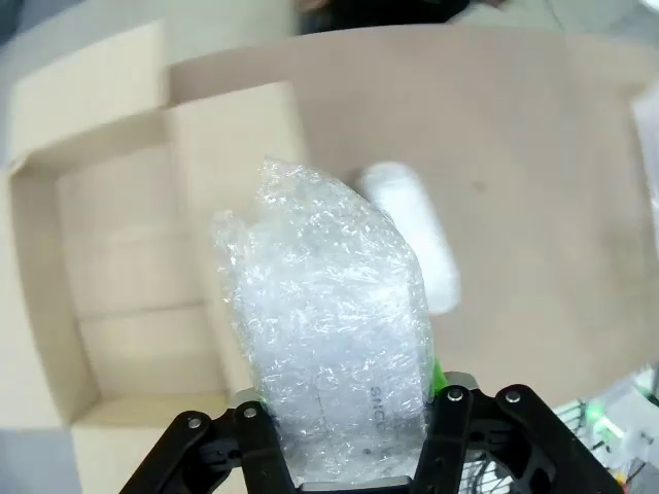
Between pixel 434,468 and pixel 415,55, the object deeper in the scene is pixel 415,55.
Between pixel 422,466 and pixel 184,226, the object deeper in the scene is pixel 184,226.
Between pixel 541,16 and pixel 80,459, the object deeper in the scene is pixel 541,16.
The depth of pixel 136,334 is 0.451 m.
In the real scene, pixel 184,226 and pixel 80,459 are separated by 0.345 m, point to point.
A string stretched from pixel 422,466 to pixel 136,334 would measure 0.472 m.
